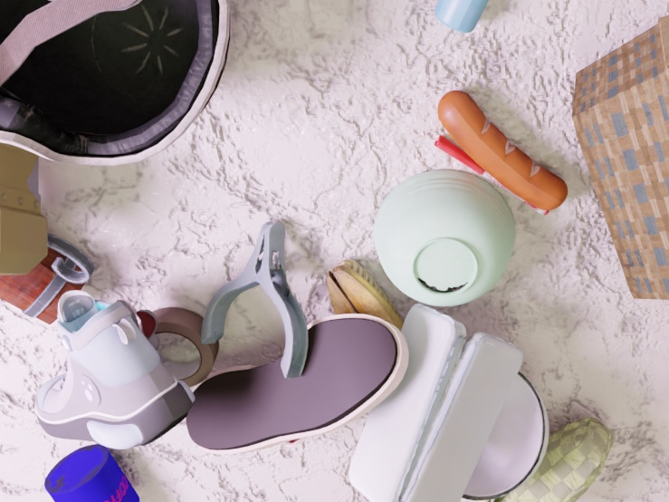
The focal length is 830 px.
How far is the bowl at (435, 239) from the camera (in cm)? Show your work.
Opposite edges: (372, 236), (515, 236)
True size ≈ 14.7 cm
Apparent size = 515 − 372 = 143 px
Depth = focal length × true size ÷ apparent size = 830 × 14.7 ÷ 143 = 85.3 cm
